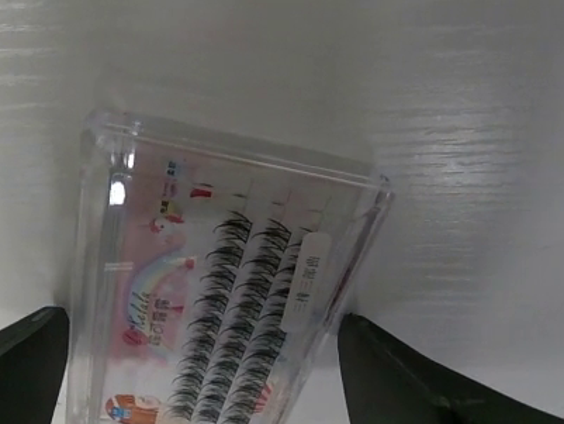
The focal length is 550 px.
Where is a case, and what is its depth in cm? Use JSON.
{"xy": [224, 242], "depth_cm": 13.0}
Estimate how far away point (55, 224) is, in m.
0.132
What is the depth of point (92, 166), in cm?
12.1
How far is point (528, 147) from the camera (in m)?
0.115
